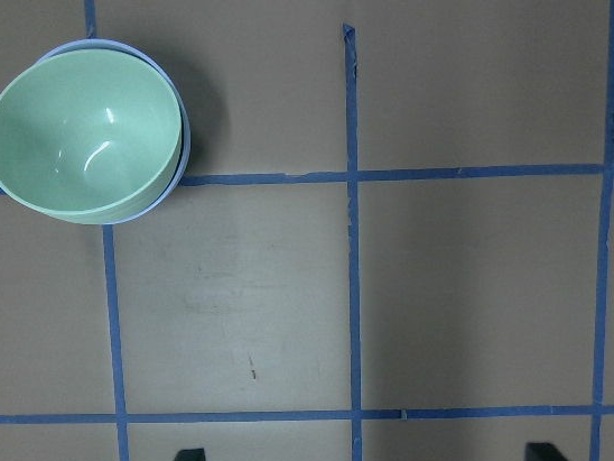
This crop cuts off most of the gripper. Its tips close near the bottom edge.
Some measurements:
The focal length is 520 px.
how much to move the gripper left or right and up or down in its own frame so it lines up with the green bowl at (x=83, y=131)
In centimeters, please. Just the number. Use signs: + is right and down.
[-23.4, -14.9]

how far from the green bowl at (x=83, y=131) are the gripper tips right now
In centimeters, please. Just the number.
43.5

